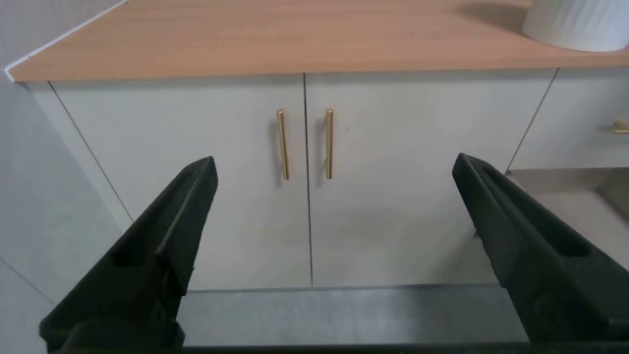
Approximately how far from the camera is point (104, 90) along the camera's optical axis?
51.9 cm

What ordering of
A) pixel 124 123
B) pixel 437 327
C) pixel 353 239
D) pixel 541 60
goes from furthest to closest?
pixel 437 327
pixel 353 239
pixel 124 123
pixel 541 60

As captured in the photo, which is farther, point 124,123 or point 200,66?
point 124,123

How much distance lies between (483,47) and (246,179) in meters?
0.482

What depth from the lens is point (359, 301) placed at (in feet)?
3.356

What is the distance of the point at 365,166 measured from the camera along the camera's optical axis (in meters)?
0.630

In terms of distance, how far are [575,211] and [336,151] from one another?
644 millimetres

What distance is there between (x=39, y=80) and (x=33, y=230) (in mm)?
245

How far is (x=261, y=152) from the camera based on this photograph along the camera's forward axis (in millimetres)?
603

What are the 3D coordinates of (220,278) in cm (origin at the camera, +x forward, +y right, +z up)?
(91.9, -26.1, -28.3)

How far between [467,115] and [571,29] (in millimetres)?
183

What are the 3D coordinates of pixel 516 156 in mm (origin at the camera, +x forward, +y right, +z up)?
(618, 399, 45)

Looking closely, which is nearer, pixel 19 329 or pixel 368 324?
pixel 19 329

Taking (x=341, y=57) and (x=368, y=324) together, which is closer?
(x=341, y=57)

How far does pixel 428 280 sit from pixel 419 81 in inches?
25.47

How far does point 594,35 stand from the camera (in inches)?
18.31

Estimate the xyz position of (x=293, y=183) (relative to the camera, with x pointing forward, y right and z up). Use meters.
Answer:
(0.659, -0.038, -0.006)

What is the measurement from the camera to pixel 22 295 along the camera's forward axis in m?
0.510

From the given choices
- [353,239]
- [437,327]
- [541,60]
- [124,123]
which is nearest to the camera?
[541,60]

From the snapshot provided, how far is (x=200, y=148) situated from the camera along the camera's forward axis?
598mm

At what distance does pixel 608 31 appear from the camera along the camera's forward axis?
1.514 ft

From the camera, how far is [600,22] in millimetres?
454

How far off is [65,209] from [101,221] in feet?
0.328
